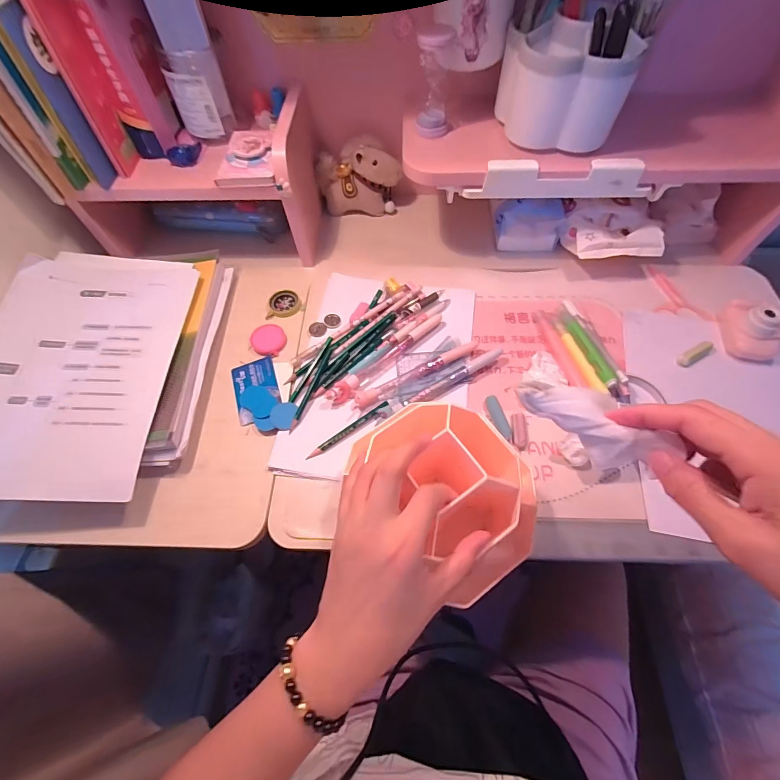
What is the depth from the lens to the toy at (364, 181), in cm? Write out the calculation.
Edge pixels: (315, 173), (403, 173)
Physical size across the view ≈ 14.0 cm
Size in pixels = 403 - 315 = 88 px
Focal length ≈ 370 px
Distance from the camera = focal length * physical size / size in pixels = 370 * 14.0 / 88 = 58.9 cm
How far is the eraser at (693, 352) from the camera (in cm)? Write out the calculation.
Edge pixels: (677, 365), (713, 343)
Physical size across the view ≈ 5.2 cm
Size in pixels = sqrt((713 - 677)^2 + (365 - 343)^2) = 42 px
Distance from the camera = focal length * physical size / size in pixels = 370 * 5.2 / 42 = 45.8 cm
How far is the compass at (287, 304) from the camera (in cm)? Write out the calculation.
Edge pixels: (267, 305), (303, 305)
Physical size across the view ≈ 5.2 cm
Size in pixels = 303 - 267 = 36 px
Distance from the camera = focal length * physical size / size in pixels = 370 * 5.2 / 36 = 53.4 cm
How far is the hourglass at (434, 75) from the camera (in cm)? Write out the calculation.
Edge pixels: (436, 24), (434, 138)
Physical size across the view ≈ 13.6 cm
Size in pixels = sqrt((436 - 434)^2 + (138 - 24)^2) = 114 px
Distance from the camera = focal length * physical size / size in pixels = 370 * 13.6 / 114 = 44.1 cm
